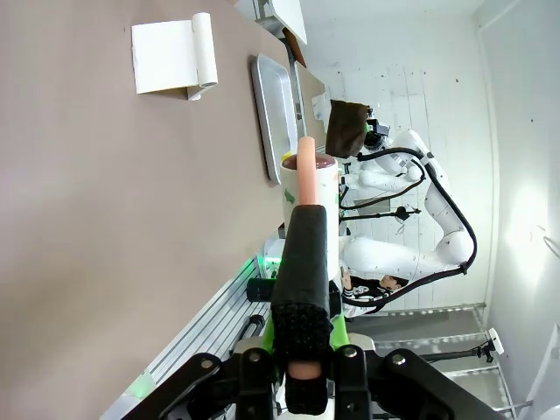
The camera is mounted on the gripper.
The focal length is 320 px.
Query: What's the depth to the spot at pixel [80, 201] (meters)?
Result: Around 0.285 m.
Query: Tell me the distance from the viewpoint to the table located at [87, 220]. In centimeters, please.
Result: It's about 29.4 cm away.
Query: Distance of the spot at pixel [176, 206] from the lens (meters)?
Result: Somewhere near 0.447 m.
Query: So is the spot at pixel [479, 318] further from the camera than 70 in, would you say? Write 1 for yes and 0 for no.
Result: 1
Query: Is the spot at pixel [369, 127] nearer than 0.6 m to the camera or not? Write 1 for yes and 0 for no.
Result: 0
